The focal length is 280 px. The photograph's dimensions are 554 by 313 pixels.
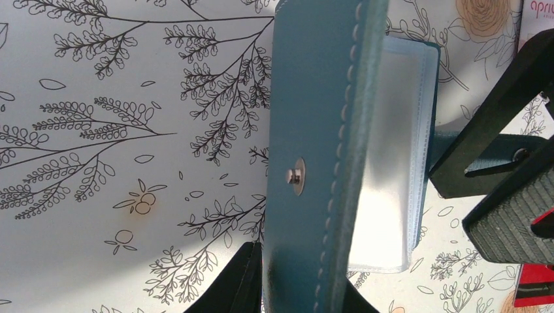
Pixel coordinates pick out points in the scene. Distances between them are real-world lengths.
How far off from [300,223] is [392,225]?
0.069 metres

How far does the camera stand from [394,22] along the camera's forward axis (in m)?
0.131

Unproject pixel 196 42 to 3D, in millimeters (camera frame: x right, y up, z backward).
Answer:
(-30, 42, -105)

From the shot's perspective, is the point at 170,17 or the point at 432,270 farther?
the point at 432,270

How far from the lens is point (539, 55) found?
0.362ft

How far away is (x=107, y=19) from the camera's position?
95mm

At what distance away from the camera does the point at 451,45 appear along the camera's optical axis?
0.470 ft

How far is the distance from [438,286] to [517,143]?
90mm

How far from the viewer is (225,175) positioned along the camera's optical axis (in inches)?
4.54

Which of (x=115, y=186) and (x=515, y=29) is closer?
(x=115, y=186)

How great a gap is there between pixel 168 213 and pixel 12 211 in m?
0.049

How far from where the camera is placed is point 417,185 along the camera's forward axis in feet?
0.411

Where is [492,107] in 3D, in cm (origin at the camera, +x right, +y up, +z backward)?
(9.0, 2.0, -11.8)

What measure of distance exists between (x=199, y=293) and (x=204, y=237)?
2.5 cm

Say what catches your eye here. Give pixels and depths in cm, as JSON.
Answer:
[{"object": "silver snap", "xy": [297, 177], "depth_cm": 6.9}]

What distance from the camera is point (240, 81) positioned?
4.41 inches

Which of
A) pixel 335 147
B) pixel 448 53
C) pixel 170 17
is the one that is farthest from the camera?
pixel 448 53

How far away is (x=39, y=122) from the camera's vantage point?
93 millimetres
